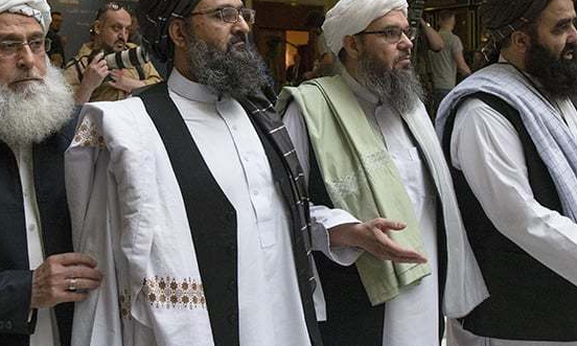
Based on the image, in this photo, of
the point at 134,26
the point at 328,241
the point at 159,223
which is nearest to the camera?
the point at 159,223

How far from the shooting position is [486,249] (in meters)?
2.27

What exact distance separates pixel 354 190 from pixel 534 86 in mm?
659

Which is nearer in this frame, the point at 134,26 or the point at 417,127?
the point at 417,127

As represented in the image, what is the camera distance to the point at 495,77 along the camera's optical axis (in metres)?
2.34

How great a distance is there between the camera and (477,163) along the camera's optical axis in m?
2.20

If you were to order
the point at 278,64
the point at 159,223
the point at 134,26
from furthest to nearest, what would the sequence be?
the point at 278,64, the point at 134,26, the point at 159,223

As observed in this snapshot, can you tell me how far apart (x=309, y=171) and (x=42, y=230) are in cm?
81

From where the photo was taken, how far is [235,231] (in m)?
1.69

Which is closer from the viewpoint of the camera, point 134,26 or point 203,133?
point 203,133

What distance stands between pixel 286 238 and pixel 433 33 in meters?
5.02

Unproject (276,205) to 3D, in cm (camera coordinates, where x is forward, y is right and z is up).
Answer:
(182, -3, -7)

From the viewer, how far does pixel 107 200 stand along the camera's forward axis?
1611 millimetres

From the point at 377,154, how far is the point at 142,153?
31.4 inches

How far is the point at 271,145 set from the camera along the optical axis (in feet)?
6.11

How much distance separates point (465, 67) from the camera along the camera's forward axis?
7527 mm

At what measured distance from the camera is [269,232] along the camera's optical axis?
179cm

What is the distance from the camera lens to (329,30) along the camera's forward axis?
242 cm

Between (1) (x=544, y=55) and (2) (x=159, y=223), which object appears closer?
(2) (x=159, y=223)

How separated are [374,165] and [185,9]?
66 centimetres

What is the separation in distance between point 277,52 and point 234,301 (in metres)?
8.18

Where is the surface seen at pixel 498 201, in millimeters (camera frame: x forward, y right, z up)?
(2133, 547, -74)

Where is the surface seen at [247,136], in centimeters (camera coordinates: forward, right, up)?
(185, -9, 8)
